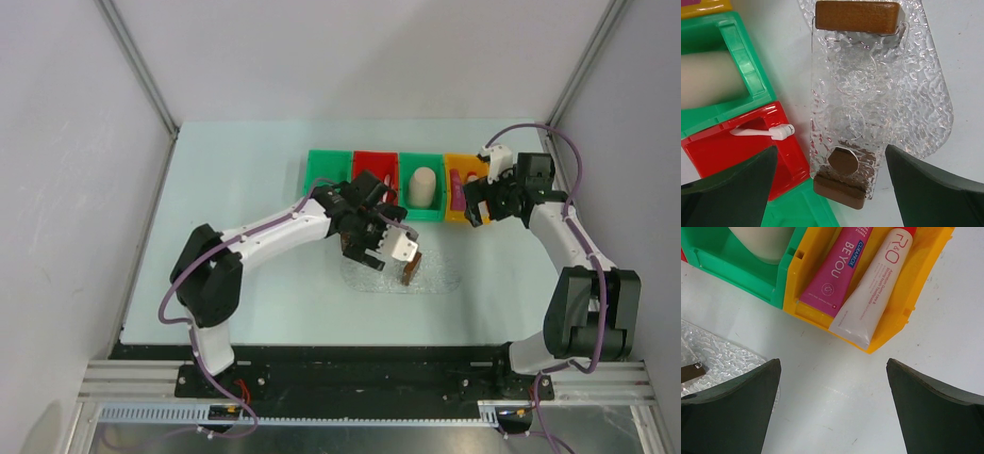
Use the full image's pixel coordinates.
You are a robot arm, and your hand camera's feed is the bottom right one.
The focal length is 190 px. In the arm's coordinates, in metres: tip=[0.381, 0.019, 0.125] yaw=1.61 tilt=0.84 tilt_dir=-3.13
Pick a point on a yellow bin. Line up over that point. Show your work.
Yellow bin: pixel (917, 284)
Going straight down, the gripper lands at: (832, 350)
Offset right in the picture: about 0.081 m
Offset up in the picture: about 0.069 m
Picture right, in the arm's axes = (cos(yaw), sin(yaw)) = (cos(1.61), sin(1.61)) = (-0.039, 0.999)
Picture up, in the arm's axes = (-sin(yaw), cos(yaw)) = (-0.999, -0.039)
Move = offset right * picture right + offset up * picture up = 0.081 * (-0.039, 0.999) + 0.069 * (-0.999, -0.039) = (-0.072, 0.078) m
Goal = tip + move = (0.381, 0.019) + (-0.072, 0.078) = (0.309, 0.097) m
Length of the move = sqrt((-0.072)^2 + 0.078^2) = 0.106 m
Lined up to begin with (within 0.02 m)? 0.106 >= 0.02, so no
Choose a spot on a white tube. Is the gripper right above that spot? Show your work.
White tube: pixel (875, 288)
Going straight down, the gripper lands at: (832, 350)
Offset right in the picture: about 0.047 m
Offset up in the picture: about 0.071 m
Picture right, in the arm's axes = (cos(yaw), sin(yaw)) = (cos(1.61), sin(1.61)) = (-0.039, 0.999)
Picture up, in the arm's axes = (-sin(yaw), cos(yaw)) = (-0.999, -0.039)
Move = offset right * picture right + offset up * picture up = 0.047 * (-0.039, 0.999) + 0.071 * (-0.999, -0.039) = (-0.073, 0.044) m
Goal = tip + move = (0.381, 0.019) + (-0.073, 0.044) = (0.308, 0.063) m
Length of the move = sqrt((-0.073)^2 + 0.044^2) = 0.085 m
Lined up (within 0.02 m)? 0.085 >= 0.02, so no
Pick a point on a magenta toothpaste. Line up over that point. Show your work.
Magenta toothpaste: pixel (837, 269)
Going straight down, the gripper lands at: (832, 350)
Offset right in the picture: about 0.007 m
Offset up in the picture: about 0.092 m
Picture right, in the arm's axes = (cos(yaw), sin(yaw)) = (cos(1.61), sin(1.61)) = (-0.039, 0.999)
Picture up, in the arm's axes = (-sin(yaw), cos(yaw)) = (-0.999, -0.039)
Move = offset right * picture right + offset up * picture up = 0.007 * (-0.039, 0.999) + 0.092 * (-0.999, -0.039) = (-0.092, 0.003) m
Goal = tip + move = (0.381, 0.019) + (-0.092, 0.003) = (0.289, 0.022) m
Length of the move = sqrt((-0.092)^2 + 0.003^2) = 0.092 m
Lined up to begin with (within 0.02 m)? 0.092 >= 0.02, so no
